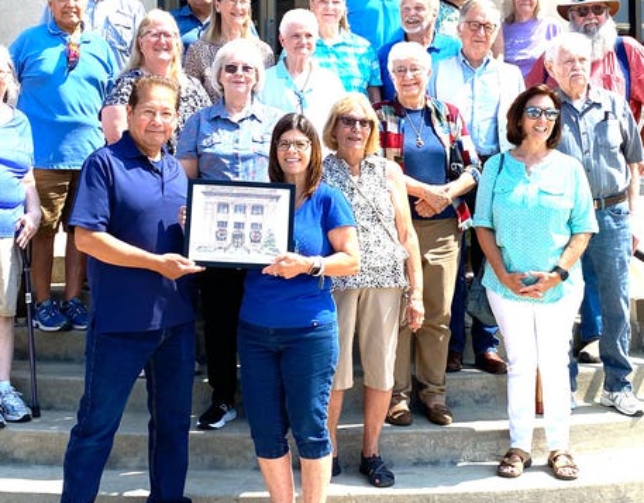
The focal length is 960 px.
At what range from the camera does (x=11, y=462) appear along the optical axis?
4.89 metres

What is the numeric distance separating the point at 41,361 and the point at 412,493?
7.98 ft

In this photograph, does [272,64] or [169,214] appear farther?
[272,64]

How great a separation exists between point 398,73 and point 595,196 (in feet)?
4.29

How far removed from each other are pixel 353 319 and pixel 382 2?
8.83ft

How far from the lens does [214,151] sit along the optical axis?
4544 millimetres

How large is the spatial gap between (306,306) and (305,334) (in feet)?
0.39

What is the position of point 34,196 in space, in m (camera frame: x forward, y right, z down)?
(5.06, -1.54, -0.29)

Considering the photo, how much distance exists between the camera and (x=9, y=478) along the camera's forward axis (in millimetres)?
4656

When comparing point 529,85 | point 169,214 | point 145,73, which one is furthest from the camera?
point 529,85

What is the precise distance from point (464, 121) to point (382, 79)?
58cm

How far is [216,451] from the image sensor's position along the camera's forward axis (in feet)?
16.1

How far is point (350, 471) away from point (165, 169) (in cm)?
186

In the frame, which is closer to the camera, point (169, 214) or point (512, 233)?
point (169, 214)

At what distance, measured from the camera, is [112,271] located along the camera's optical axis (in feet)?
12.9

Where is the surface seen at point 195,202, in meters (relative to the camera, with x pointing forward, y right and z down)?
(3.90, -0.52, -0.20)

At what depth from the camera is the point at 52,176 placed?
18.0 ft

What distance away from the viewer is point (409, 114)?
5051 mm

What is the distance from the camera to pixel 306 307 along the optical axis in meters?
4.03

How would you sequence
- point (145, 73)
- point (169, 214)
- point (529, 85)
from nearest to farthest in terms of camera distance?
point (169, 214) → point (145, 73) → point (529, 85)

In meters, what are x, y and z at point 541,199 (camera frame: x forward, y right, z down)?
(4.81, 1.10, -0.26)

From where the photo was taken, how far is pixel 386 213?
14.9 ft

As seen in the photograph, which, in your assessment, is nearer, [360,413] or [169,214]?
[169,214]
